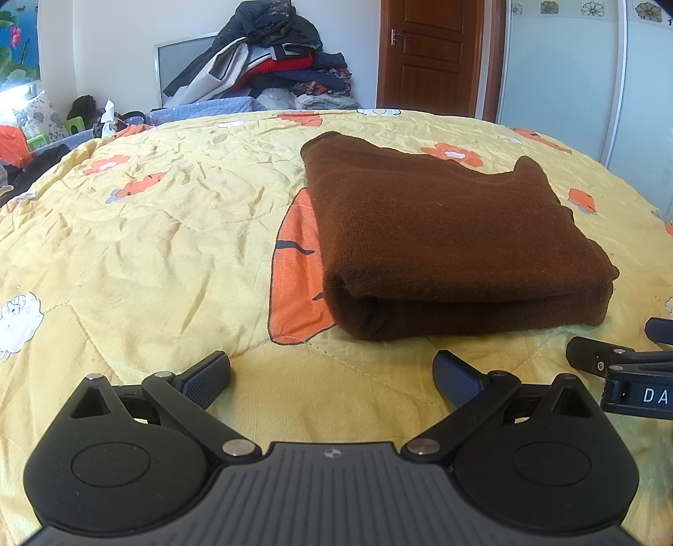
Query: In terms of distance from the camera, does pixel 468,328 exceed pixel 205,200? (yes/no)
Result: No.
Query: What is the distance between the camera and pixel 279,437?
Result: ~117 mm.
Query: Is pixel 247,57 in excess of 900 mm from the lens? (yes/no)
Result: Yes.
